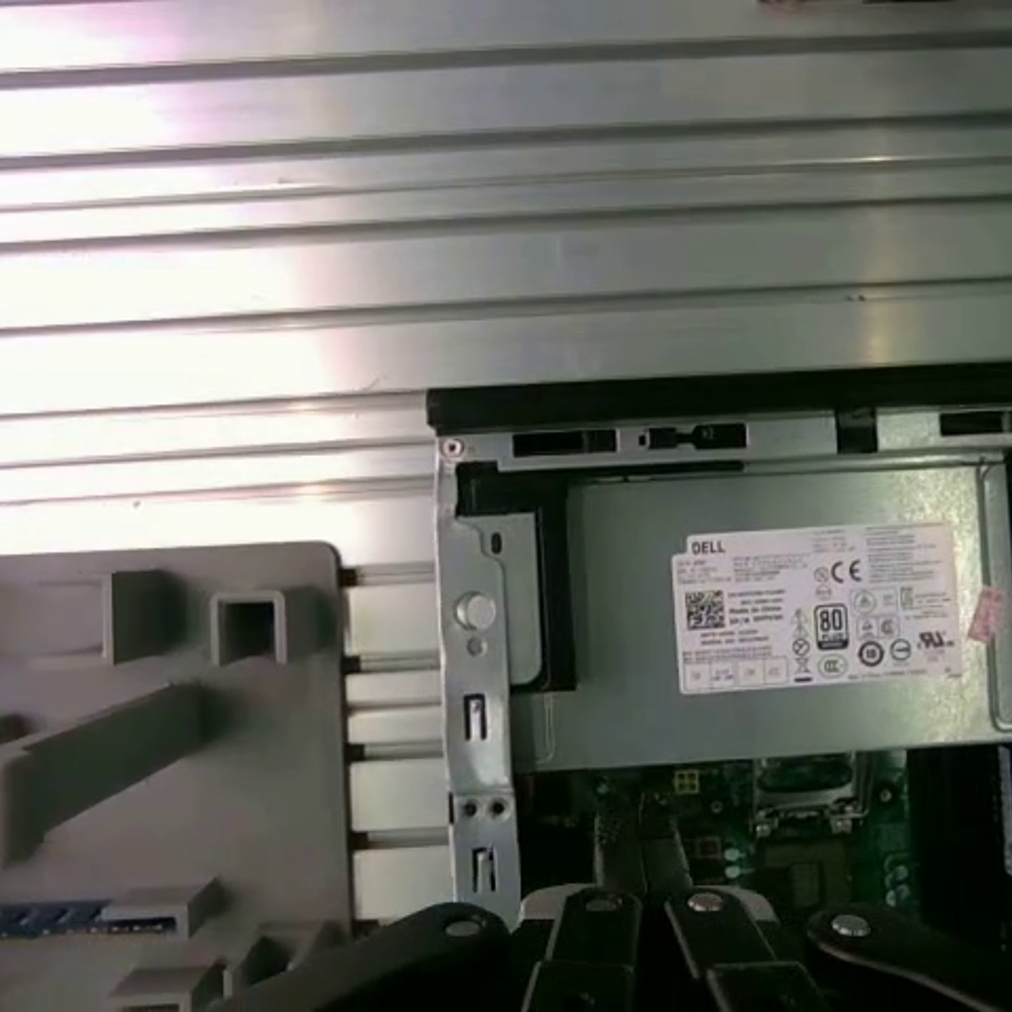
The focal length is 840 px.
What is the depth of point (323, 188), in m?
0.385
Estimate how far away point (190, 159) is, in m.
0.384
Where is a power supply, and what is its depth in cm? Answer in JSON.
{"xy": [800, 635], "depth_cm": 22.4}
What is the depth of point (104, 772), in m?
0.290
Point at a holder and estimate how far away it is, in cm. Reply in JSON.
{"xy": [127, 719], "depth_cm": 30.9}
